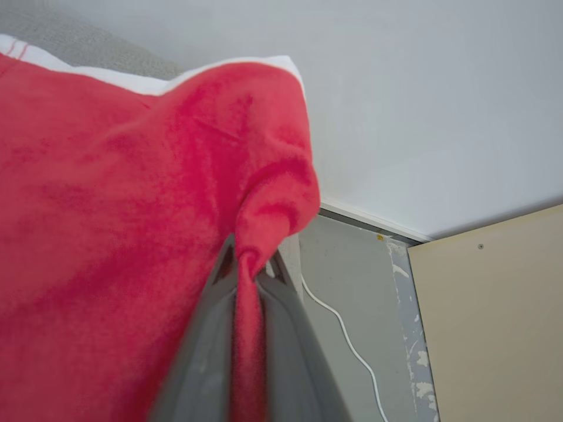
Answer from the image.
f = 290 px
- Along the viewing direction, how far away is the point at <464, 41> in centimeters? Leave out the unit.
= 36
- Along the viewing direction, how far away is the point at <147, 47> in centimeters? Leave out the unit.
= 33
- Along the viewing direction, how far away is the point at <206, 54> in centimeters? Leave out the unit.
= 35
- Along the viewing direction, how far away is the point at <193, 47> in centimeters? Leave out the unit.
= 34
- Along the viewing direction, how far away is the point at <408, 61> in centimeters? Leave out the unit.
= 37
